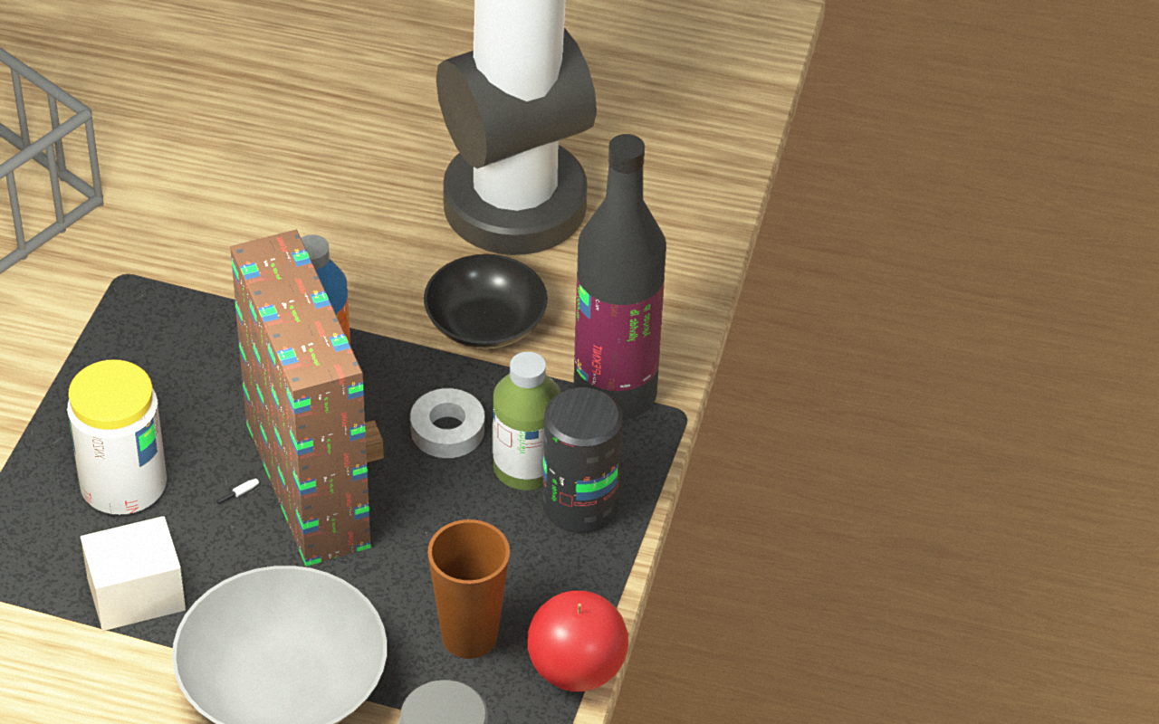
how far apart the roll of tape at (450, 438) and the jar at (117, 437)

0.30 metres

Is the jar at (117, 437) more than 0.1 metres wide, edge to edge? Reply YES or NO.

NO

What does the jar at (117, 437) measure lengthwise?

0.14 metres

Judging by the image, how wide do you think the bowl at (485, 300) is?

0.11 metres

